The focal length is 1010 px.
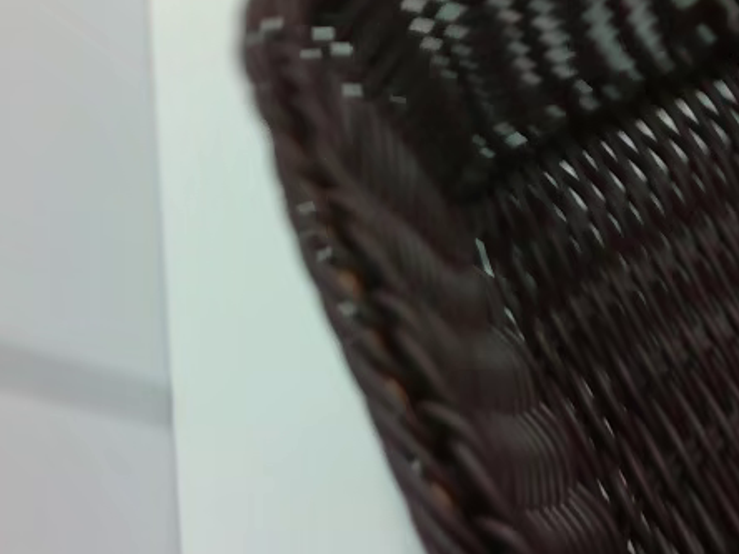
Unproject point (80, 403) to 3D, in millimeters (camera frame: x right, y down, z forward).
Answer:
(-94, 41, 329)

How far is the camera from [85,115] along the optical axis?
1.137ft

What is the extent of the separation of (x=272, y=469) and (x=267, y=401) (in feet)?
0.080

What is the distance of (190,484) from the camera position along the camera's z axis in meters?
0.361

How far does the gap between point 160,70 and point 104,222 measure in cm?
6.6

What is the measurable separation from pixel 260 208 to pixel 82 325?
78 millimetres

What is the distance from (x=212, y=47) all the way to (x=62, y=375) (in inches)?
5.29

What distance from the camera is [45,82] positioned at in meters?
0.330

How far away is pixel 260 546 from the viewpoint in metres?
0.350

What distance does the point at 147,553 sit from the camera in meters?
0.342

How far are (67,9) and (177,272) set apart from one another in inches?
3.89

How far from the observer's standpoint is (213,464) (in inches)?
14.18

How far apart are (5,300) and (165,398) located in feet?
0.260

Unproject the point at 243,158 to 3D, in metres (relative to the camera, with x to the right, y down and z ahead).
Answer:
(-0.046, -0.044, 0.374)

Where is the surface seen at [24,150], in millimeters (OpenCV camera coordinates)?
(-109, -40, 319)

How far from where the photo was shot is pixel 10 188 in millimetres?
313

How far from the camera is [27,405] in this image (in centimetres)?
31.0

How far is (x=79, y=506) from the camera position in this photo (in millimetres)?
320
